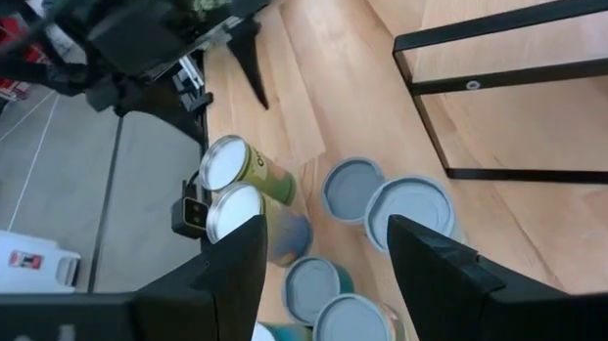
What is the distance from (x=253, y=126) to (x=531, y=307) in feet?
1.553

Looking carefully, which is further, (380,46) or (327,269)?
(380,46)

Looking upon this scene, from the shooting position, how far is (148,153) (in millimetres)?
2278

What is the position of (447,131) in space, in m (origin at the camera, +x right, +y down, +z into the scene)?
(0.150, -0.041, 0.331)

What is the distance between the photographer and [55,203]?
2.760 m

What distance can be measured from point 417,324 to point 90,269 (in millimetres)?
2512

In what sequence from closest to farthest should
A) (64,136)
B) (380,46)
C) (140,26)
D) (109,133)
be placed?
(140,26), (380,46), (109,133), (64,136)

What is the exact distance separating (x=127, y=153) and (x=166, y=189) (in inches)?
29.37

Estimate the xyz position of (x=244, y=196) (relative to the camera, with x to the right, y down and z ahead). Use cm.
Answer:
(-5.8, 2.6, 30.8)

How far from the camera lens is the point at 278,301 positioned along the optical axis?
1.141ft

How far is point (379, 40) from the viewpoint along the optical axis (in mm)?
436

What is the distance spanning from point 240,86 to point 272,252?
0.349 meters

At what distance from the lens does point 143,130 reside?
248.3 centimetres

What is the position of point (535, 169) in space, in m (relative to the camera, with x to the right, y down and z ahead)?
(0.201, -0.001, 0.274)

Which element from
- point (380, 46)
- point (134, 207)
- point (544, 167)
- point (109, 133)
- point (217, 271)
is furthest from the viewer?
point (109, 133)

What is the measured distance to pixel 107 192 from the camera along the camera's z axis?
7.739ft

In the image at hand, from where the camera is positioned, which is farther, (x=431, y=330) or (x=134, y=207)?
(x=134, y=207)

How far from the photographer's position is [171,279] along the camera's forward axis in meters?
0.062

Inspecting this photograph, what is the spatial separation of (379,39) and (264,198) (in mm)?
285

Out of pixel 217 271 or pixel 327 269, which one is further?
pixel 327 269

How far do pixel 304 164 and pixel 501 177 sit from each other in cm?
22.0

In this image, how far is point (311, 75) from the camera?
47.7cm

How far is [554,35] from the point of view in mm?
165
